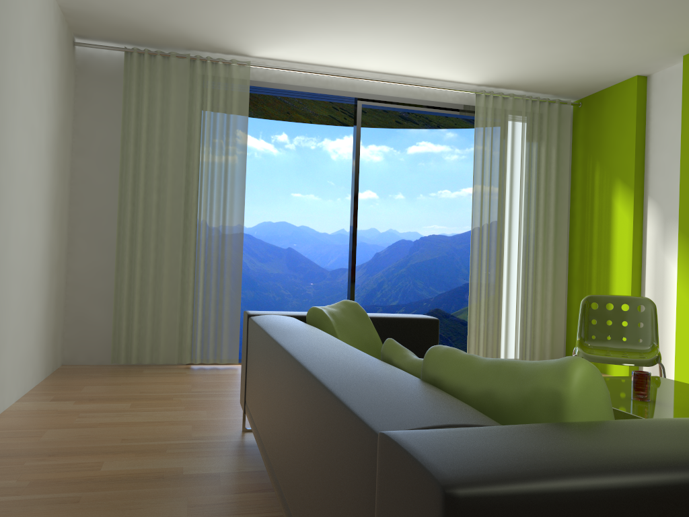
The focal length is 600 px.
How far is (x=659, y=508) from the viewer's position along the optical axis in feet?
2.35

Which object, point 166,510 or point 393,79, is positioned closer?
point 166,510

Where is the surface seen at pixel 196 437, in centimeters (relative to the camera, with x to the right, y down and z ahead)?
(-73, 89, 295)

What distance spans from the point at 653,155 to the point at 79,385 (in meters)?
4.88

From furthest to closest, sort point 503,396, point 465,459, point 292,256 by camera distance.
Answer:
point 292,256 → point 503,396 → point 465,459

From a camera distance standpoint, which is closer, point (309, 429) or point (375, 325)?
point (309, 429)

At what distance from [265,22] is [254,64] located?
30.4 inches

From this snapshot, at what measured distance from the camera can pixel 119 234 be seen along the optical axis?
4.85 m

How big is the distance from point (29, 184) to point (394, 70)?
3121 mm

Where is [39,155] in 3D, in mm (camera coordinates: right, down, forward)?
(-1967, -666, 3846)

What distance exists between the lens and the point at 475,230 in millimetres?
5626

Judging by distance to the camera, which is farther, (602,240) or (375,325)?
(602,240)

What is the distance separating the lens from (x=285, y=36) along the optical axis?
4.61 metres

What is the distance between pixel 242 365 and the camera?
305 centimetres

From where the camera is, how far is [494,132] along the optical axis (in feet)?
18.7

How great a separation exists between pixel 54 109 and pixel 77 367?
199 centimetres

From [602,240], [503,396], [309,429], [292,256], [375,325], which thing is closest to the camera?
[503,396]

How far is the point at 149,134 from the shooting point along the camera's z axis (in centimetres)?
492

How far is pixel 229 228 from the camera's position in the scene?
503 cm

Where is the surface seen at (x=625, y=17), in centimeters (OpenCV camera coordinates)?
(190, -163, 404)

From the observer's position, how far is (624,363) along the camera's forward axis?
342 centimetres

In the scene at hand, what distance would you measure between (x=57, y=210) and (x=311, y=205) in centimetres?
742

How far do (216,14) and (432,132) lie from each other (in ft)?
26.2
